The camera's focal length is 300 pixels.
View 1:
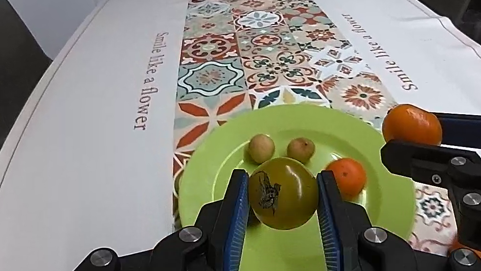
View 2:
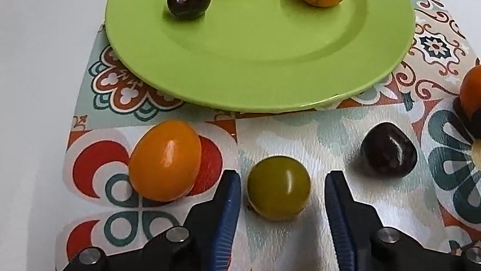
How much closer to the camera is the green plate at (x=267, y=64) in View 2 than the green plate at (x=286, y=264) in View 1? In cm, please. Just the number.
4.6
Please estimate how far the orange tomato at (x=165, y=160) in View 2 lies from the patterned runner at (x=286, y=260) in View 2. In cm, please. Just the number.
6.7
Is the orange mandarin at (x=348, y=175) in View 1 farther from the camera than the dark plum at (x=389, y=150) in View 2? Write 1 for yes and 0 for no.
1
